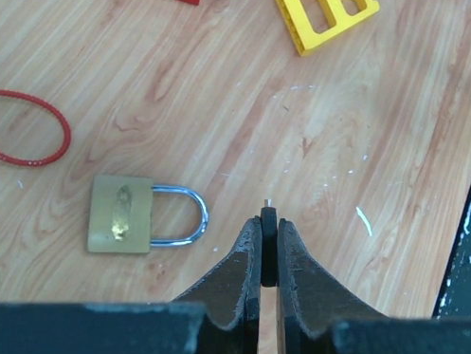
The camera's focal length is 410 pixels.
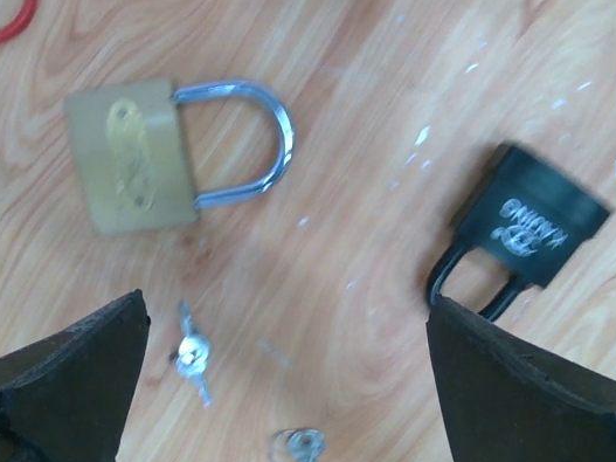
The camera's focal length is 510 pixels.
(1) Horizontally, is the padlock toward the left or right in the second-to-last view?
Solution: left
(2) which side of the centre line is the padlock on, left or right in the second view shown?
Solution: left
